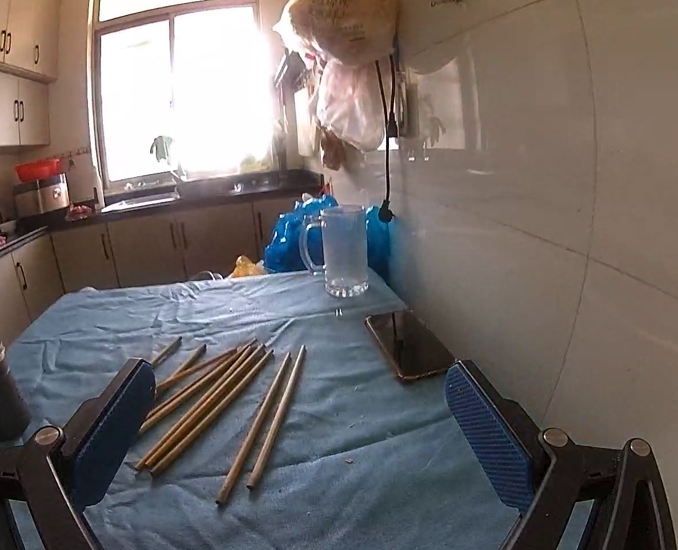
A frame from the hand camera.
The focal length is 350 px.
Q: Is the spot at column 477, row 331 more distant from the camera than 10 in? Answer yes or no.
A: yes
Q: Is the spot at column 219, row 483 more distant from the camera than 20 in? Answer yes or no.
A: no
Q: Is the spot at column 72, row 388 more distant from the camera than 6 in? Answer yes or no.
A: yes
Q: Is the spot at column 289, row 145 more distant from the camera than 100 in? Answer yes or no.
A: no
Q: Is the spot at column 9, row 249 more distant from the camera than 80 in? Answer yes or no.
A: no
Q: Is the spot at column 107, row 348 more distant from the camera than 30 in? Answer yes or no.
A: no
